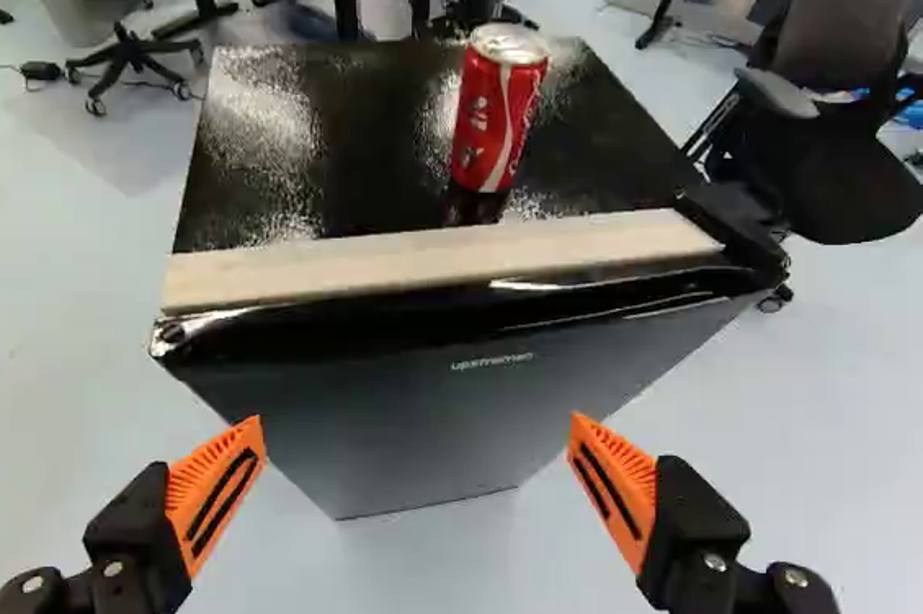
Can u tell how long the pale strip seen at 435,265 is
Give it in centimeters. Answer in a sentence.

Judging from the image, the pale strip seen at 435,265 is about 41.8 cm long.

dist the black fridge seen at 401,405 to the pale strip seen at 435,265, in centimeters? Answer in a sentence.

The actual distance between the black fridge seen at 401,405 and the pale strip seen at 435,265 is close to 14.5 cm.

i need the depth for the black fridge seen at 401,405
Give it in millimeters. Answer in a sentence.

The camera sees the black fridge seen at 401,405 at a depth of 370 mm.

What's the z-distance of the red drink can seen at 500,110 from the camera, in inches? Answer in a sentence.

In camera coordinates, the red drink can seen at 500,110 has a depth of 10.7 in.

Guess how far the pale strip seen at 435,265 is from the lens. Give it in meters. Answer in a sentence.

The depth of the pale strip seen at 435,265 is 0.289 m.

